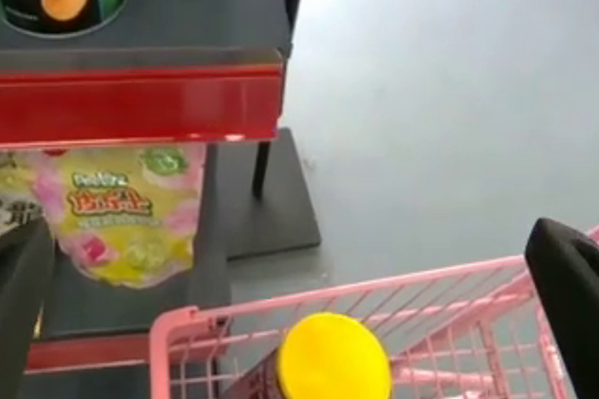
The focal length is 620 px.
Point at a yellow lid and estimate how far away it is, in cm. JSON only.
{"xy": [336, 373], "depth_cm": 34.2}
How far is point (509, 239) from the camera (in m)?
1.33
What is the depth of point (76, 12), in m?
0.26
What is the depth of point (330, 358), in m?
0.34
